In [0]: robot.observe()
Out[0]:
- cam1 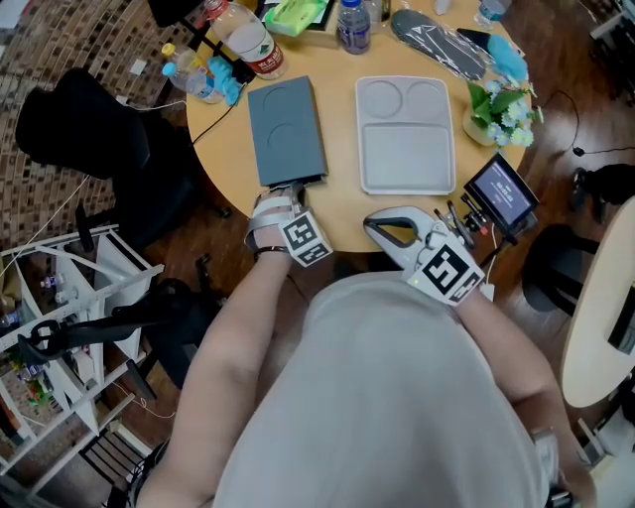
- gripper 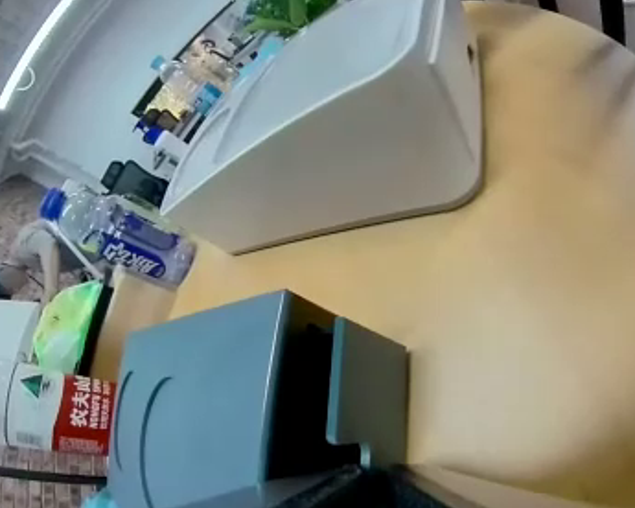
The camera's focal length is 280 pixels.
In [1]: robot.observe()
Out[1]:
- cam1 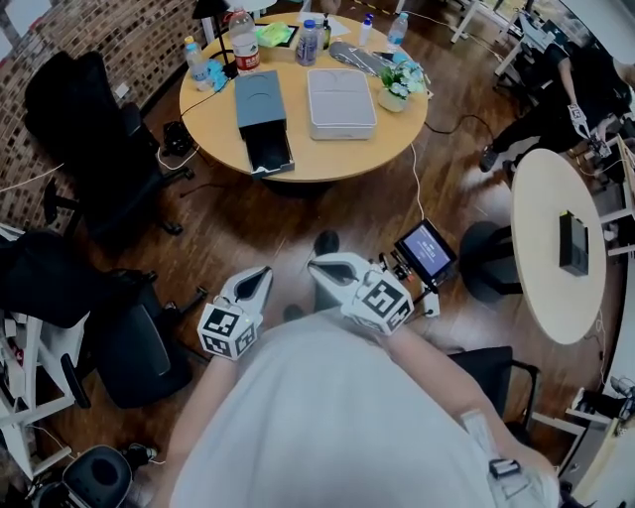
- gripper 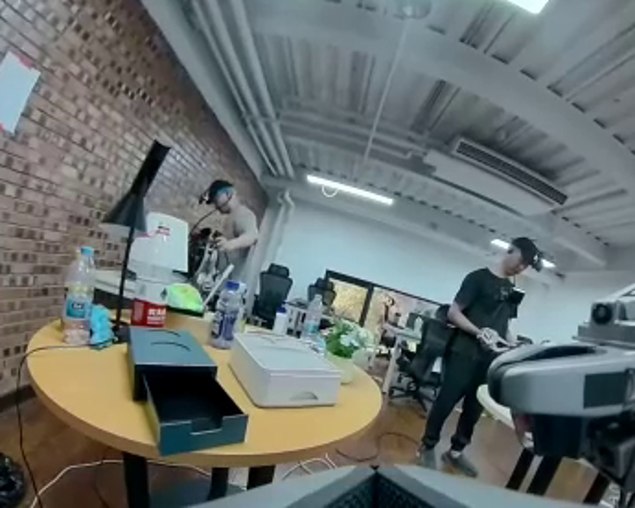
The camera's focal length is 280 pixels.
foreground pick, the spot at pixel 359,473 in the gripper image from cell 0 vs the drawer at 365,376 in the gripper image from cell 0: The spot at pixel 359,473 in the gripper image from cell 0
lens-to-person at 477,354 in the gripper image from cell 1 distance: 149.3 cm
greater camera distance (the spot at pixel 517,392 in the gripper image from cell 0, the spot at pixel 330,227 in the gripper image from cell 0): The spot at pixel 330,227 in the gripper image from cell 0
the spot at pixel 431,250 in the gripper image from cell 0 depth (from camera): 13.7 cm
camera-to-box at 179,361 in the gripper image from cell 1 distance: 46.2 cm
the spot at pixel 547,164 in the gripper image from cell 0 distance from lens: 11.2 cm
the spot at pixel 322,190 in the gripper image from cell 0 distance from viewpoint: 16.9 cm
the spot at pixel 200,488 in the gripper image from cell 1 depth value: 97.6 cm
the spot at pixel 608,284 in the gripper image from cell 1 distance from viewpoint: 269.9 cm
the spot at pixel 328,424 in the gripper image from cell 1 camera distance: 47.4 cm
